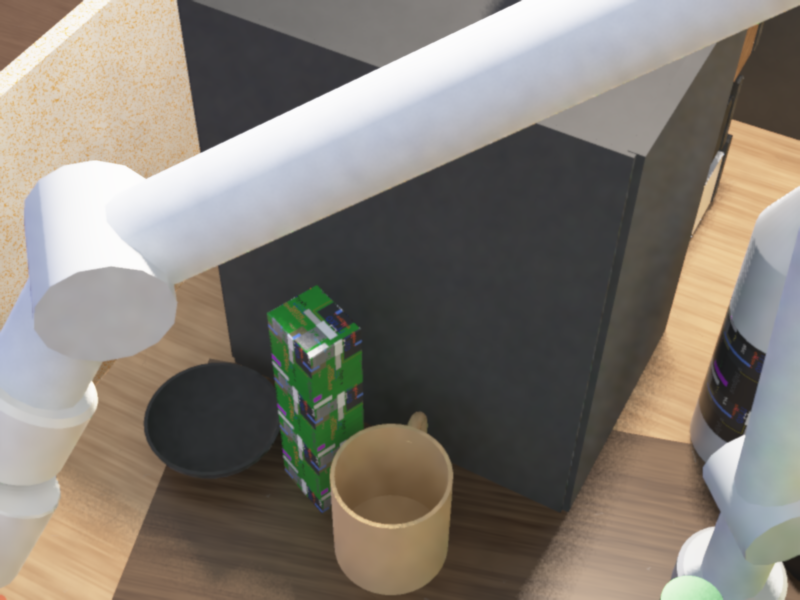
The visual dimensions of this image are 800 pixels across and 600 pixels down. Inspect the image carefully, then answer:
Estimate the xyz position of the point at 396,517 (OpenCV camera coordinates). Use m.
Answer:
(-0.003, 0.169, 0.938)

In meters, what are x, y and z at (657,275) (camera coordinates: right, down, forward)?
(0.190, -0.018, 0.889)

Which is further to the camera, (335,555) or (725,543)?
(335,555)

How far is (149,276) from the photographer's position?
0.504 m

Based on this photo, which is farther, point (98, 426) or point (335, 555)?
point (98, 426)

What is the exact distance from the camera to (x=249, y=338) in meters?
1.003

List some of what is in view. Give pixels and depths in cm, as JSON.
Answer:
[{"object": "mug", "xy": [391, 493], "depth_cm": 94.9}]

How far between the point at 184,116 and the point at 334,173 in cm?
79.6

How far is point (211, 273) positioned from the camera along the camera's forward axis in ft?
3.647

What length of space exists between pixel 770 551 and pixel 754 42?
446 millimetres

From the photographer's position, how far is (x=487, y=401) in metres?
0.893

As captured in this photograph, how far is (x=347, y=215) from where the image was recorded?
0.826 meters

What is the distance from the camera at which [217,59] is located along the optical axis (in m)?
0.783

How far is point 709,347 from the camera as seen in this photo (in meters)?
1.059

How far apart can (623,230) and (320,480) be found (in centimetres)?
32.6

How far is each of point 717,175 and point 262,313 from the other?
1.510 feet

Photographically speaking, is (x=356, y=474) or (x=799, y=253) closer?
(x=799, y=253)

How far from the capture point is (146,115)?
118.0cm
